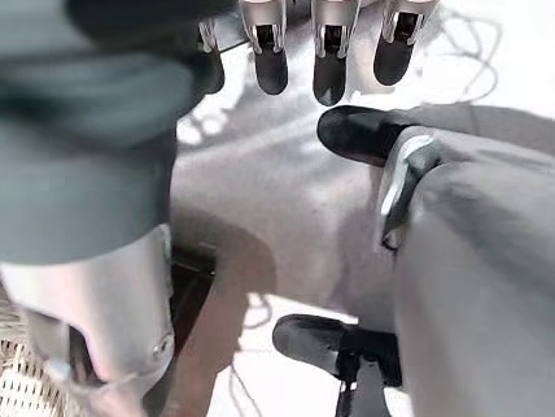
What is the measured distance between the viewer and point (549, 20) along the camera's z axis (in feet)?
1.729

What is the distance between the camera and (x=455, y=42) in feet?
1.782

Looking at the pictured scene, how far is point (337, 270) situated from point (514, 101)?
0.333 metres

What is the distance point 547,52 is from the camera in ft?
1.753

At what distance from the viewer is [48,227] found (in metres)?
0.061

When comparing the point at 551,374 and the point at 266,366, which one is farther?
the point at 266,366

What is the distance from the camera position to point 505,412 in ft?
0.411

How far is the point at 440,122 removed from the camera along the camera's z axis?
0.560m

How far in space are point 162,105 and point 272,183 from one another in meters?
0.528

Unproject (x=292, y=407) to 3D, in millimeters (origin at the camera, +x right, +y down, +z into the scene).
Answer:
(23, 298, 633)

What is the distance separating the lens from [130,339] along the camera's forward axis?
76mm

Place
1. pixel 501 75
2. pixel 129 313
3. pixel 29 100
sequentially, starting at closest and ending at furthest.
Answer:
pixel 29 100, pixel 129 313, pixel 501 75

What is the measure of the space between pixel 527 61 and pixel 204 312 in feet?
1.891

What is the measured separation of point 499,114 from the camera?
554 mm

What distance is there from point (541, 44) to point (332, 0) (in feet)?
1.733

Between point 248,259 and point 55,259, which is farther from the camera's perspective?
point 248,259

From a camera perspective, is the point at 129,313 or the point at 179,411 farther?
the point at 179,411

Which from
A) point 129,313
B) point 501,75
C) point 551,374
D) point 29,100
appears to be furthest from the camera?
point 501,75

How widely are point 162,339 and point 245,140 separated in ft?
1.696

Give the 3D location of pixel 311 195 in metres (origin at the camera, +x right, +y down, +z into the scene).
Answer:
(0.049, -0.019, 0.582)

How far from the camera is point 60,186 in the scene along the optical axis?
0.058 metres

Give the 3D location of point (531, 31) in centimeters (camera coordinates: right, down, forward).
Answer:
(33.5, -23.3, 53.2)

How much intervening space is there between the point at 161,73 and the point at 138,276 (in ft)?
0.112
